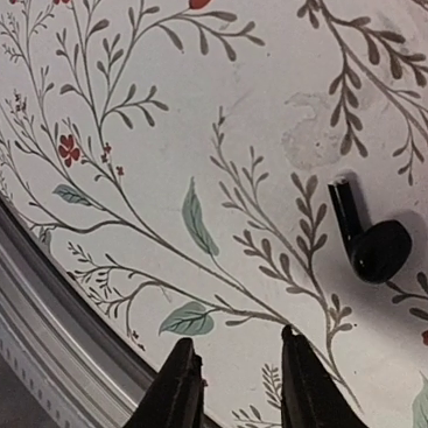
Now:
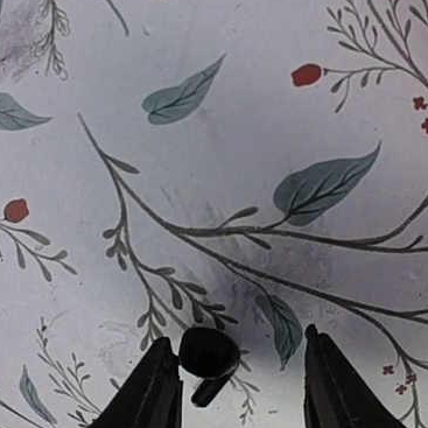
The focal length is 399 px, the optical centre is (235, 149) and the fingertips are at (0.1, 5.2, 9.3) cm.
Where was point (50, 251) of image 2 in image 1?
[236, 26]
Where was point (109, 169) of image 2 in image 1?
out of view
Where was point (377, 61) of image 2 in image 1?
out of view
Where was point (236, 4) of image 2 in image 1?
out of view
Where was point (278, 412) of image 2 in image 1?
out of view
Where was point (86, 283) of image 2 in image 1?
[274, 53]
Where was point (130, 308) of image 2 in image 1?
[320, 73]
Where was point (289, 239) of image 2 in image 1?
out of view
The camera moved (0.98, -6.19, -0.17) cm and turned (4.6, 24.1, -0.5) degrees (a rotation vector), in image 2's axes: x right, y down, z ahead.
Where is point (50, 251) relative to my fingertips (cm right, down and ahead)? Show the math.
Match in image 1: (236, 26)
Lens distortion: noticeable, but triangulation still works here
Corrected for the turn = (236, 26) rotated by (-4.6, -24.1, 0.5) degrees = (61, 50)
Disparity in y = 50 − 251 = -201 px
Pixels from centre = 50 − 149 = -99 px
Depth = (focal length × move down − pixels from centre × move ahead) ÷ disparity = (399 × (-6.19) − (-99) × (-0.17)) ÷ (-201) = (-2469.81 − 16.83) ÷ (-201) = -2486.64 ÷ (-201) = 12.4 cm
Right of the camera ≈ -6.4 cm
Down from the camera ≈ 3.5 cm
From the fingertips = (right, down, depth) − fingertips = (-6.4, 3.5, 12.4) − (0.1, 5.2, 9.3) = (-6.5, -1.7, 3.1) cm
Between the fingers? no
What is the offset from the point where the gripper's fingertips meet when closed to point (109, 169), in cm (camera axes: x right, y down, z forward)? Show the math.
Match in image 1: out of view, so can't triangulate
Depth by eye ≈ 11.1 cm
Right of the camera ≈ -3.7 cm
Down from the camera ≈ 0.6 cm
From the fingertips = (right, down, depth) − fingertips = (-3.7, 0.6, 11.1) − (0.1, 5.2, 9.3) = (-3.8, -4.6, 1.8) cm
Between the fingers? no
